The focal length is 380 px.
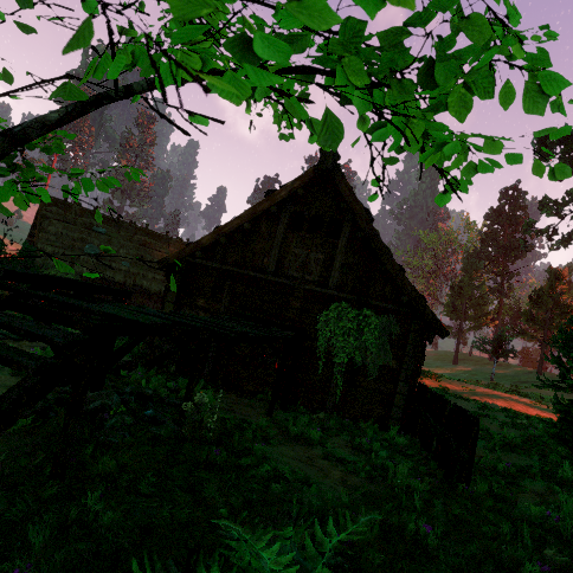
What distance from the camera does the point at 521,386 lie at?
105ft

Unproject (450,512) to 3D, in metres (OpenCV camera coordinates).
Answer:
(2.07, 2.85, 4.46)

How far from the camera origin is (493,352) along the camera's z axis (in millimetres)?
34523

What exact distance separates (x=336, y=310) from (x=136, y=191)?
76540 millimetres

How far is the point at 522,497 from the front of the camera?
6139mm

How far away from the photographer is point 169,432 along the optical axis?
16.9 ft

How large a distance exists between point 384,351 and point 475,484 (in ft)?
17.6

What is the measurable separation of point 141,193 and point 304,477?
82.8 m

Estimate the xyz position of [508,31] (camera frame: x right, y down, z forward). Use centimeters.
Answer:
(96, -109, 163)

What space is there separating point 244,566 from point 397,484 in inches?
125

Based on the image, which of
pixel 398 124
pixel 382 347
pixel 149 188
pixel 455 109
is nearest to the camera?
pixel 398 124

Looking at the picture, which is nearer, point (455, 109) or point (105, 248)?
point (455, 109)

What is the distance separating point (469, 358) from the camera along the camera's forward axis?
167 ft

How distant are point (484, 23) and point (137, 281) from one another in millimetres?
30166

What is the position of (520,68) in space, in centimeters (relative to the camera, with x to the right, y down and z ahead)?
(83, -76, 133)

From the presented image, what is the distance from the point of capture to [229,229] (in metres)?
12.4

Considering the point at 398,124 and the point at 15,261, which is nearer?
the point at 398,124

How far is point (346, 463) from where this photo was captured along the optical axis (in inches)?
229

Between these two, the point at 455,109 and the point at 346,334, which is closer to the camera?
the point at 455,109

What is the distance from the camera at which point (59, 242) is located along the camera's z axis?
27.1m

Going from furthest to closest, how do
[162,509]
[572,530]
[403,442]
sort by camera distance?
[403,442] → [572,530] → [162,509]

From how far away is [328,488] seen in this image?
4608 mm

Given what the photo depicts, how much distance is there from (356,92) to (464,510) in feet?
17.1
